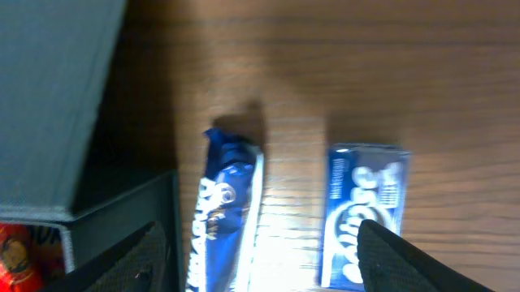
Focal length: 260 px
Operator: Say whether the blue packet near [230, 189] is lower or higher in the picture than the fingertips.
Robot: In the picture, the blue packet near [230, 189] appears higher than the fingertips.
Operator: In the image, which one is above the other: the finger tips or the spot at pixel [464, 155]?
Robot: In the image, the spot at pixel [464, 155] is above the finger tips.
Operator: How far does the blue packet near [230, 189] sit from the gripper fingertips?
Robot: The straight-line distance between the gripper tips and the blue packet near [230, 189] is 4.6 centimetres.
